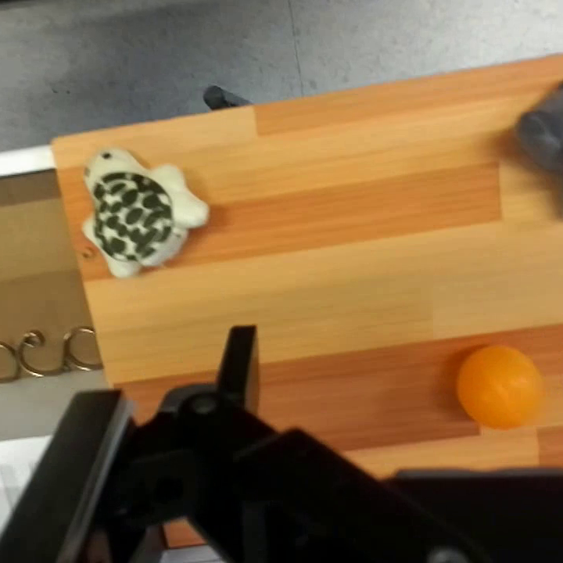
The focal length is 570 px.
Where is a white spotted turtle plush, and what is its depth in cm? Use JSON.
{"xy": [148, 209], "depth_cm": 27.1}
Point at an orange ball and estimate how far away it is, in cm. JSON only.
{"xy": [499, 381], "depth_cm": 28.8}
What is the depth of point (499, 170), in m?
0.289
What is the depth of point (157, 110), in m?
0.884
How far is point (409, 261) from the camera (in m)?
0.303
